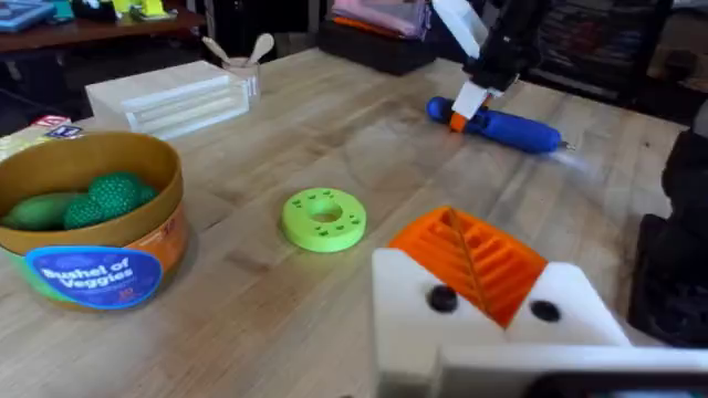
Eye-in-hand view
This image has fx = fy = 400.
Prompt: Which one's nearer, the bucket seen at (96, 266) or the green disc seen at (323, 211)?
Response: The bucket

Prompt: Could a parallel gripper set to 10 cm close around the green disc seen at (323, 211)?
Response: Yes

